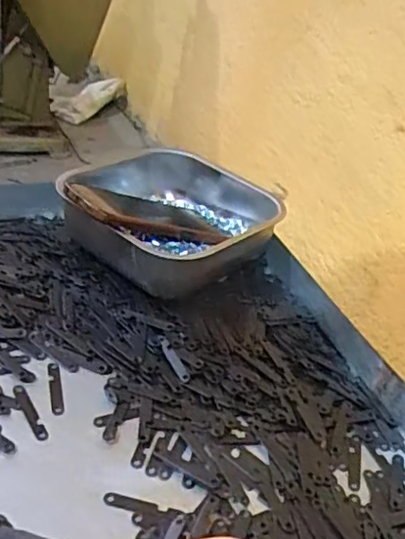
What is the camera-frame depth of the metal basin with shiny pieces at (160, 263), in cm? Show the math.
Edge pixels: (66, 172), (250, 260)
True span parallel to the image plane ≈ 20.1 cm
Span in pixels = sqrt((250 - 66)^2 + (260 - 172)^2) = 204 px
Focal length ≈ 610 px
Distance = focal length * true span / span in pixels = 610 * 20.1 / 204 = 60.1 cm
